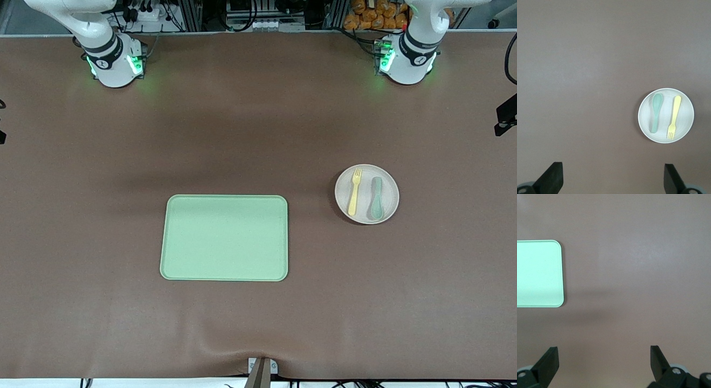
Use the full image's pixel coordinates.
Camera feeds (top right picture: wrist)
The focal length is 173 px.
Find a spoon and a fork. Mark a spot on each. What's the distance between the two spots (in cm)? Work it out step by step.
Spoon: pixel (655, 113), depth: about 62.1 cm
Fork: pixel (674, 115), depth: about 62.3 cm
Gap across the image: about 7.0 cm
Depth gap = 62.3 - 62.1 = 0.2 cm
Distance = sqrt(gap across the image^2 + depth gap^2) = sqrt(7.0^2 + 0.2^2) = 7.0 cm
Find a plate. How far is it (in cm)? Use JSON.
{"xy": [665, 115], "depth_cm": 63.0}
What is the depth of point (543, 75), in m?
0.607
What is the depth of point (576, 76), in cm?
60.8
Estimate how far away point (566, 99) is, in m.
0.620
